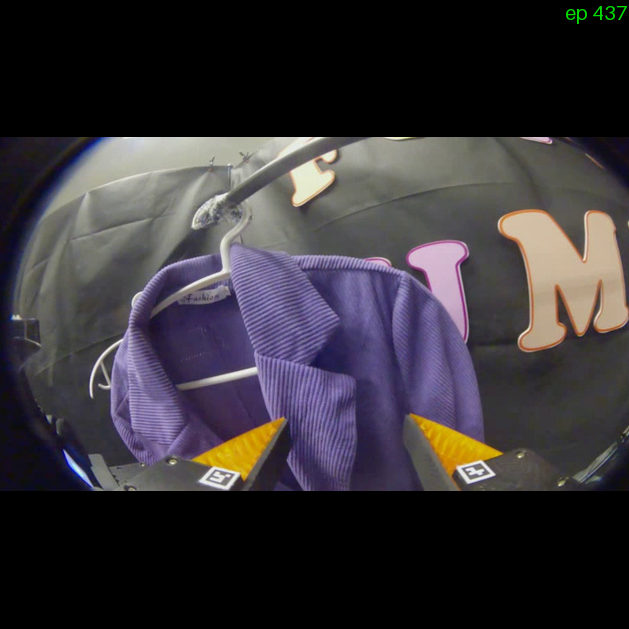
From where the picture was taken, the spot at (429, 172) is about 329 mm away.
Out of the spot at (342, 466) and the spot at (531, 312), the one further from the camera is the spot at (531, 312).
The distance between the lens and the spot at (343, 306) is 178 mm.
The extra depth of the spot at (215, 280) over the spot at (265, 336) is 27 mm.
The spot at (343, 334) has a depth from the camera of 175 mm.
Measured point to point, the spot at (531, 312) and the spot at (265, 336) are 427 mm apart.
